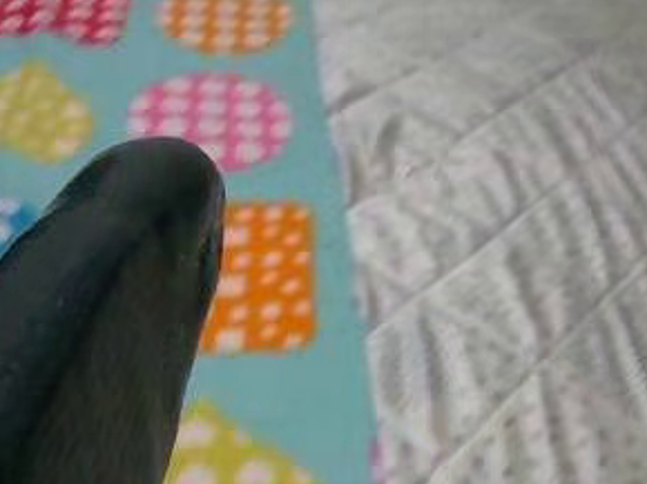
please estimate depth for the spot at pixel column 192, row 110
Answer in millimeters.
729 mm
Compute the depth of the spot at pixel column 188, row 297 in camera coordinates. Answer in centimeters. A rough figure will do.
9 cm
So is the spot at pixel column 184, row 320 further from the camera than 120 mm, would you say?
no
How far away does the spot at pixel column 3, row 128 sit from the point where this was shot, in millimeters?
693 mm
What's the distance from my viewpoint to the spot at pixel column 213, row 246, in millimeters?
102 mm
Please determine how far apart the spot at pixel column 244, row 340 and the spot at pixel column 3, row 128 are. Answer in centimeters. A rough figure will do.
27 cm
